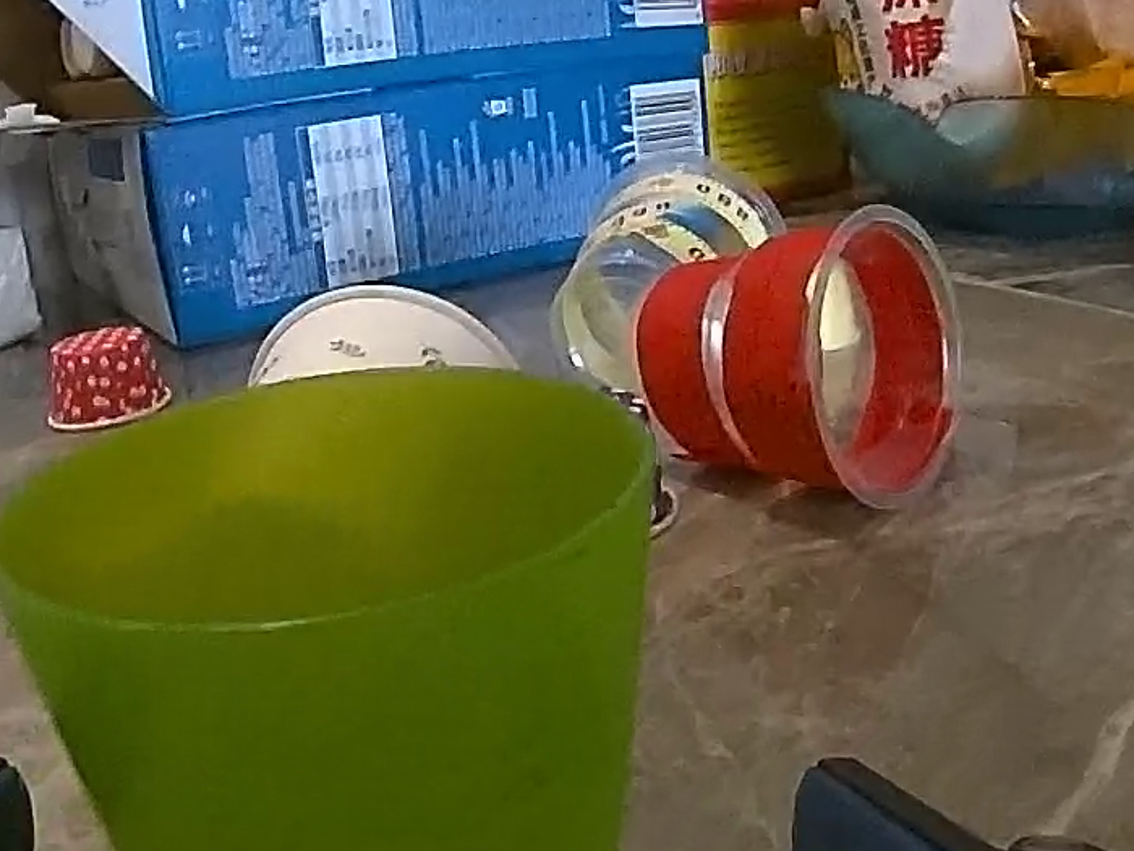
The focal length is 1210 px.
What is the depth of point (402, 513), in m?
0.16
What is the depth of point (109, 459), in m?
0.15
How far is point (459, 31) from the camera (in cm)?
55.7
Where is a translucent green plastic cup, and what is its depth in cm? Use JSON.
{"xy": [332, 628], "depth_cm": 10.1}
